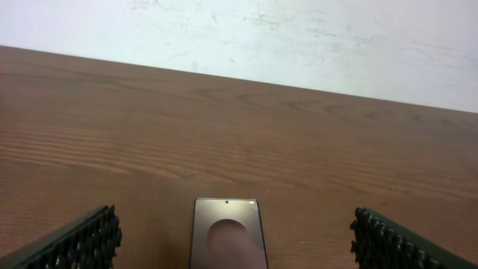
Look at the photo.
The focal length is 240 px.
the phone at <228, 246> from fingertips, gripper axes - 0.013 meters left, 0.147 meters down and 0.108 meters forward
